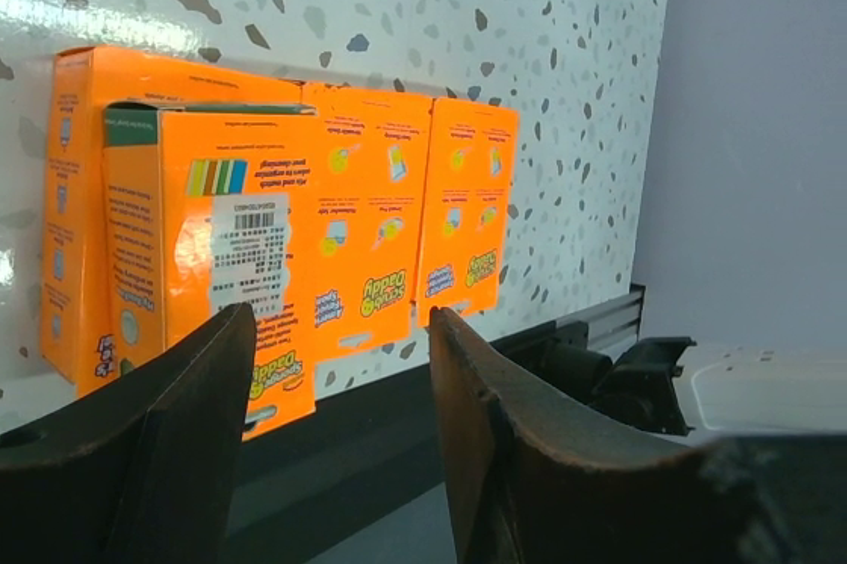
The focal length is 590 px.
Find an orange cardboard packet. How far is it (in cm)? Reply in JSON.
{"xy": [206, 182], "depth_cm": 20.6}
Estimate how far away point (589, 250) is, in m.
0.686
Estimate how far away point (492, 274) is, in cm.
44.9
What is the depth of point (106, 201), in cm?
22.7
